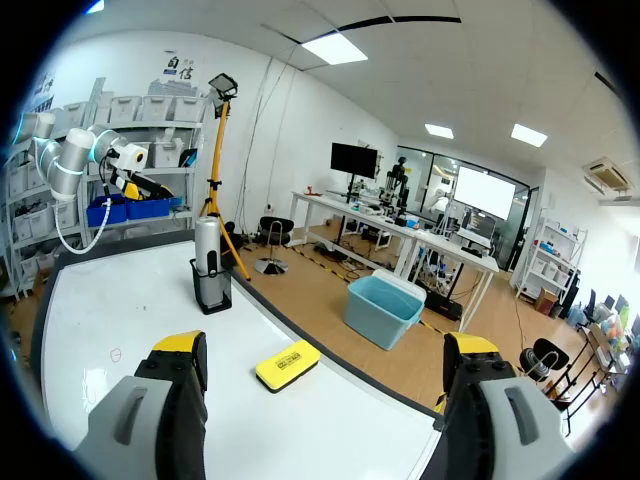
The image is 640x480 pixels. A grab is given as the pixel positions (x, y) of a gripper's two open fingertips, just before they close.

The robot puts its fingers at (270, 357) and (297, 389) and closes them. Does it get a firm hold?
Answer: Yes

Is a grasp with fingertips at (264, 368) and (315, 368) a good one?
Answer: No

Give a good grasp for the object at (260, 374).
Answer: [[274, 352], [307, 385]]

